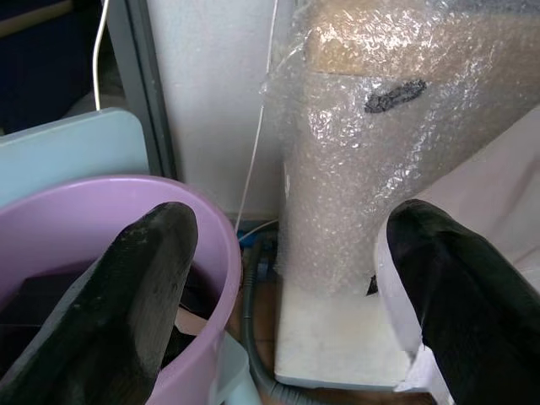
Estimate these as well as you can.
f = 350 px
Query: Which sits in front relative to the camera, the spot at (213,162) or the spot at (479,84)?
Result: The spot at (479,84).
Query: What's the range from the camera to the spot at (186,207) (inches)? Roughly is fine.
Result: 4 inches.
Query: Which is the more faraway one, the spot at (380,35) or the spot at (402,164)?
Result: The spot at (402,164).
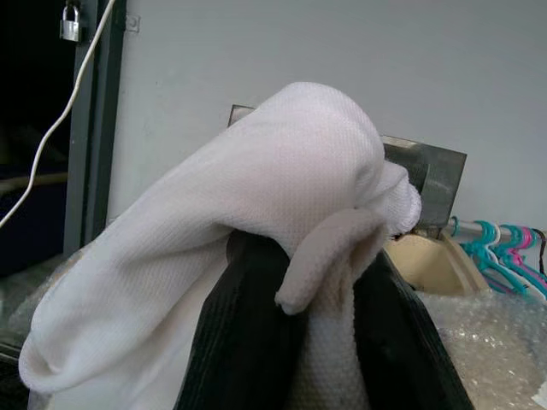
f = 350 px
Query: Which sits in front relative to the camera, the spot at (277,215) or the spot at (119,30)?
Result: The spot at (277,215).
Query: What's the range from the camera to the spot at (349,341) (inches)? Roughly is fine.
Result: 2 inches.
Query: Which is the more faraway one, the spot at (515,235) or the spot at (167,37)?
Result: The spot at (167,37).
